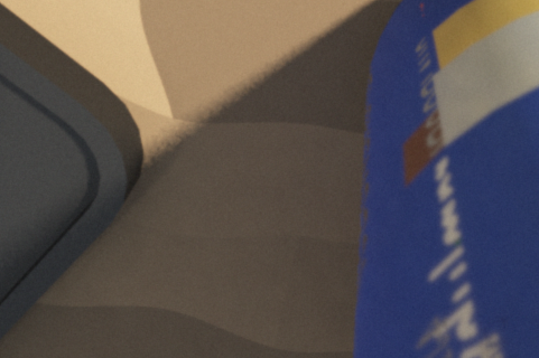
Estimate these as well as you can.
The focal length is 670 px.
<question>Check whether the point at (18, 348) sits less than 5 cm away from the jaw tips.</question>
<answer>no</answer>
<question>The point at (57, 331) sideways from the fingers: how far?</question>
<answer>9.3 cm to the left</answer>
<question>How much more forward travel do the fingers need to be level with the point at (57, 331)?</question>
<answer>approx. 0.7 cm</answer>
